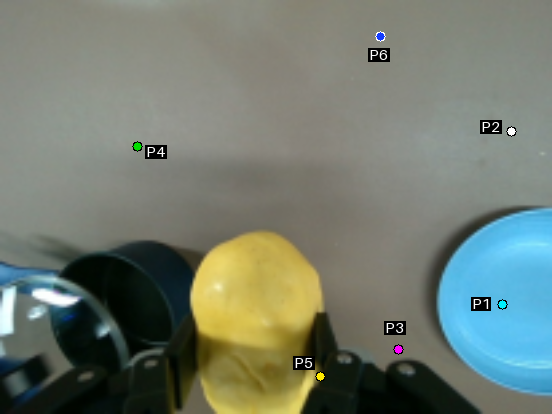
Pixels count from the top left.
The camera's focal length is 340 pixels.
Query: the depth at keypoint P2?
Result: Roughly 0.340m from the viewpoint.
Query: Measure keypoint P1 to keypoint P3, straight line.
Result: ~0.125m
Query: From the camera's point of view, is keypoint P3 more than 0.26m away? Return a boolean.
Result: True
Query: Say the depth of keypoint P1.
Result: Depth: 0.357m.
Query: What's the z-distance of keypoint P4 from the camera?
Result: About 0.438m.
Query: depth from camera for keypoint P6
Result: Somewhere near 0.355m.
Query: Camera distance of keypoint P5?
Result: Estimated at 0.116m.
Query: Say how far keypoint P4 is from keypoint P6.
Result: They're about 0.323m apart.
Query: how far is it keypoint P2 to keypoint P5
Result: Roughly 0.346m in a straight line.
